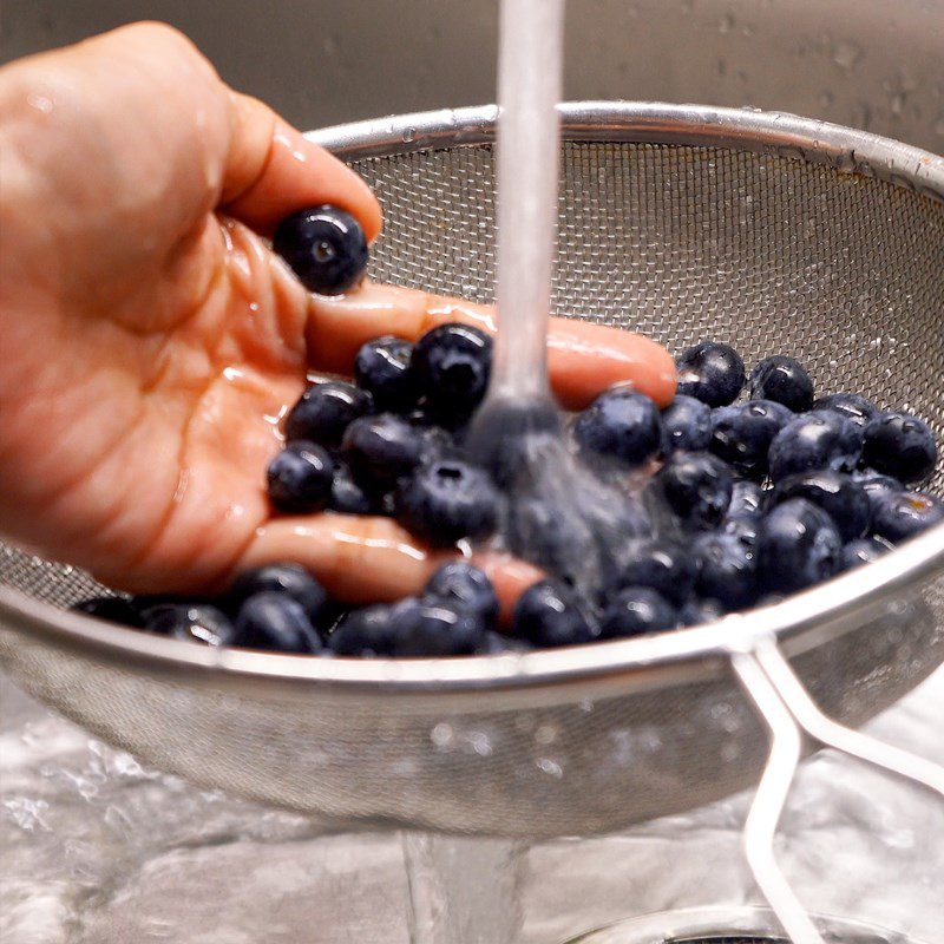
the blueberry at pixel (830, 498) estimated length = 1.5 centimetres
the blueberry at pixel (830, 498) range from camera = 29.9 centimetres
